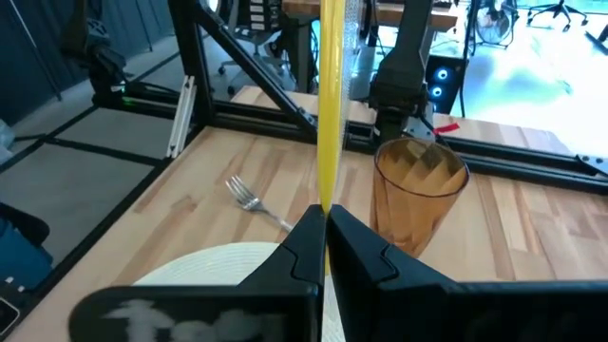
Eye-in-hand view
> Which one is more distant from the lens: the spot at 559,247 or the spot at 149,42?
The spot at 149,42.
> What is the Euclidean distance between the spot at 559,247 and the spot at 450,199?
10 in.
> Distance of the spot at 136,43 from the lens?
116 in.
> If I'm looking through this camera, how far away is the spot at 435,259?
16 in.
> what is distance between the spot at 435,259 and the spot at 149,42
138 in.
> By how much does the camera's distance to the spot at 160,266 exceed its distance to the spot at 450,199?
4 in.
